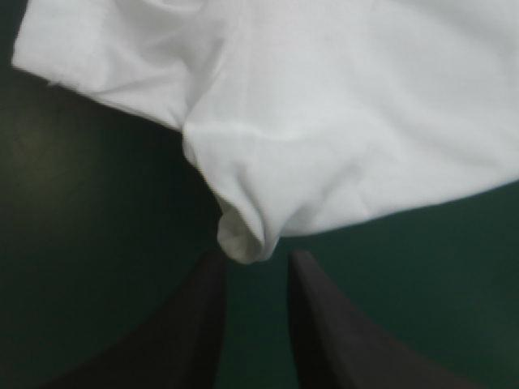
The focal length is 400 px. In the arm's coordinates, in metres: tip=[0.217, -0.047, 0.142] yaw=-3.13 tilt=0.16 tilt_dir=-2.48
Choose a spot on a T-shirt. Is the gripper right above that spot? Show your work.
T-shirt: pixel (242, 236)
Where the gripper would land: (245, 223)
Error right in the picture ~ -0.001 m
Error up in the picture ~ -0.008 m
Picture right, in the arm's axes = (cos(yaw), sin(yaw)) = (cos(-3.13), sin(-3.13)) = (-1.000, -0.012)
Picture up, in the arm's axes = (-sin(yaw), cos(yaw)) = (0.012, -1.000)
Move = error right * picture right + error up * picture up = -0.001 * (-1.000, -0.012) + (-0.008) * (0.012, -1.000) = (0.001, 0.008) m
Target = tip + move = (0.217, -0.047) + (0.001, 0.008) = (0.218, -0.039) m
Distance to move = sqrt(0.001**2 + 0.008**2) = 0.008 m
Lined up (within 0.02 m)? 0.008 < 0.02, so yes
